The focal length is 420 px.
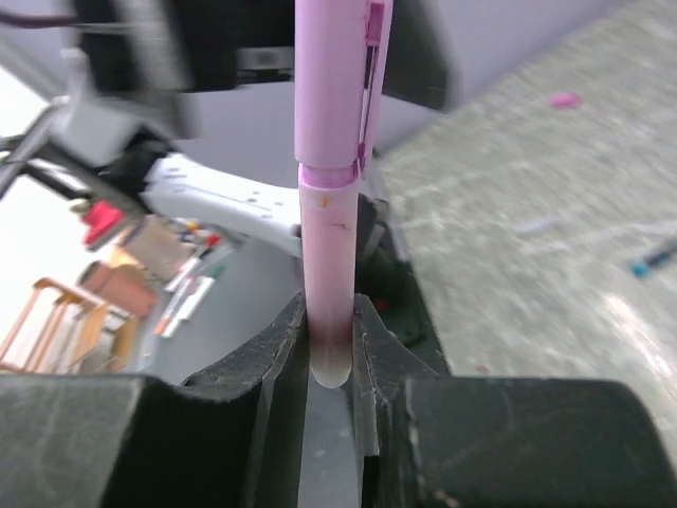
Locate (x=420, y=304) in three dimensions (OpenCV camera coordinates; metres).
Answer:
(0.086, 0.061, 0.485)

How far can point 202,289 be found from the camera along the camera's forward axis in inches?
29.87

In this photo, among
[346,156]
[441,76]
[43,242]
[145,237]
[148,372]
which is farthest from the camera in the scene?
[43,242]

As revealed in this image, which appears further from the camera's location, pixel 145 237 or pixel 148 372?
pixel 145 237

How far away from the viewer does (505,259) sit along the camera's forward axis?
456 millimetres

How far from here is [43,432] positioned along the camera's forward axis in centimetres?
3.2

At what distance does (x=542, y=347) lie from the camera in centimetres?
38.0

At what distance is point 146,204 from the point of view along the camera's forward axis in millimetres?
474

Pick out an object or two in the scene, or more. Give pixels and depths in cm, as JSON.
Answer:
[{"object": "lilac cap", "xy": [332, 75], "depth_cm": 8.1}, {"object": "pen barrel", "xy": [327, 266], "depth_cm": 11.0}]

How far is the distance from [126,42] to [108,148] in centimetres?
30.4

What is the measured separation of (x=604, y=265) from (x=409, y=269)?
21.2cm

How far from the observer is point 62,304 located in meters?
2.096

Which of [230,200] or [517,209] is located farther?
[517,209]

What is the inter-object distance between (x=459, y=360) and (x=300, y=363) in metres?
0.351

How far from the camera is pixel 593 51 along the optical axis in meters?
0.558

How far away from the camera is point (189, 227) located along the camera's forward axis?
0.954 m

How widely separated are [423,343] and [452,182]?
0.772 feet

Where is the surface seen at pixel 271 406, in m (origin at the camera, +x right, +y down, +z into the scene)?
(-0.012, 0.025, 0.066)
